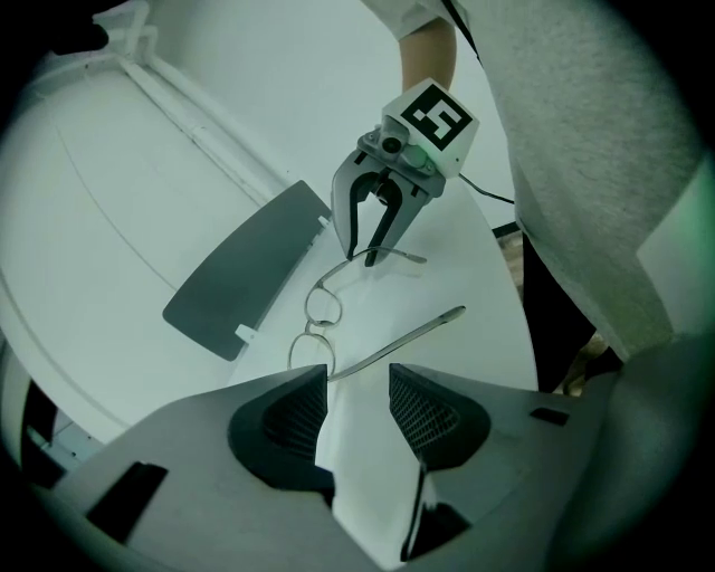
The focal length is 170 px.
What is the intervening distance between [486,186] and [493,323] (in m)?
0.980

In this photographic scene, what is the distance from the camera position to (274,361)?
28.7cm

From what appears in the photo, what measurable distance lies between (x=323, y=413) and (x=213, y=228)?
74.9cm

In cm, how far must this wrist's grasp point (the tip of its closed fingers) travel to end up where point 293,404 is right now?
6.0

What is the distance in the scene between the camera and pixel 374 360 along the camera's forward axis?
15.9 cm

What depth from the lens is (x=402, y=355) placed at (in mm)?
143

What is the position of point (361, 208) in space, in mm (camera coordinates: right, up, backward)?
(14, 286, -602)

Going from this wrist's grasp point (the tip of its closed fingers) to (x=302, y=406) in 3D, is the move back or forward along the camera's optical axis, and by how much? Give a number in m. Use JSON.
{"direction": "back", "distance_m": 0.041}

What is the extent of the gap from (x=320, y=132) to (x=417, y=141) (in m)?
0.862

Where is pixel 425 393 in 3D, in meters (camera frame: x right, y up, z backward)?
(0.029, -0.047, -0.062)

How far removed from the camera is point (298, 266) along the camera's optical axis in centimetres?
62.8

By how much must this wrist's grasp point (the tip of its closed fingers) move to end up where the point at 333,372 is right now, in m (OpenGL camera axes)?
(-0.036, -0.050, -0.073)

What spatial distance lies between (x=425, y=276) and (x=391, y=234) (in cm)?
6.2

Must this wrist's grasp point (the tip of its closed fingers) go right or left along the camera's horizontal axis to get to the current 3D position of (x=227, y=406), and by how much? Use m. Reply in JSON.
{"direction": "left", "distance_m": 0.053}

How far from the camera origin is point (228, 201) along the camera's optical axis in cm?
58.1

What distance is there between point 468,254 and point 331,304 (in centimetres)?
21.6

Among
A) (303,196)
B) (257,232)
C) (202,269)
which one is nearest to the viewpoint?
(202,269)

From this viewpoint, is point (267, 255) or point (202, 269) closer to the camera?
point (202, 269)

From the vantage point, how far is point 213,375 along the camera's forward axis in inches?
16.28

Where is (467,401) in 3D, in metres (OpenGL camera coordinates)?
(0.039, -0.042, -0.047)

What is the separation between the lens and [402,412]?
80 millimetres

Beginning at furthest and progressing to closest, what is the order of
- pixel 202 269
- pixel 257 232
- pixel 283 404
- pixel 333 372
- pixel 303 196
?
1. pixel 303 196
2. pixel 257 232
3. pixel 202 269
4. pixel 333 372
5. pixel 283 404

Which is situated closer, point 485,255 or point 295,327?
point 485,255

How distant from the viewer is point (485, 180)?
66.7 cm

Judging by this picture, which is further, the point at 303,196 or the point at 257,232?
the point at 303,196

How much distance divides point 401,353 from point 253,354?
1.345ft

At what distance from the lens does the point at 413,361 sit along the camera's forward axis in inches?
5.24
